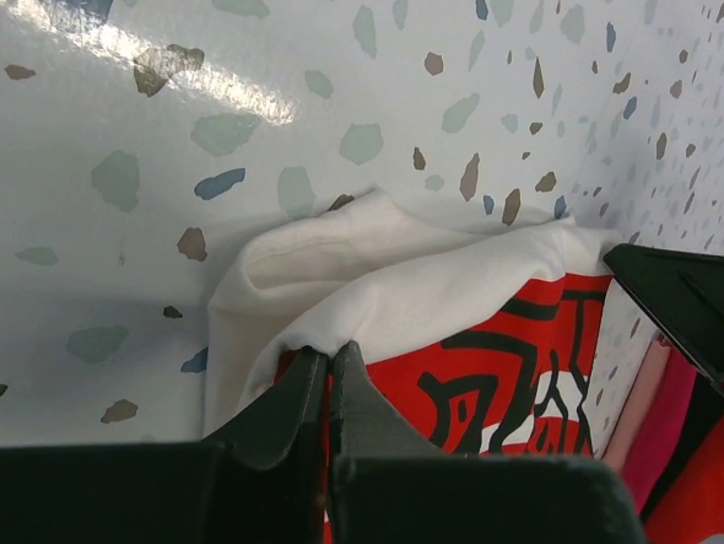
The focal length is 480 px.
What's the z-distance of pixel (371, 174) from the camera?
Answer:
around 17.6 cm
What's the depth to pixel (157, 507)?
Answer:
around 3.1 cm
How far away from the viewer does pixel (182, 495) sit?
Answer:
around 3.1 cm
So how far away from us is pixel (572, 138) in this picture?
Answer:
around 25.7 cm
Work out how far pixel (466, 91) is from the camera's viewpoint.
Answer:
around 19.3 cm
If I'm looking through this camera, how far away is pixel (287, 178)?
Answer:
around 15.4 cm
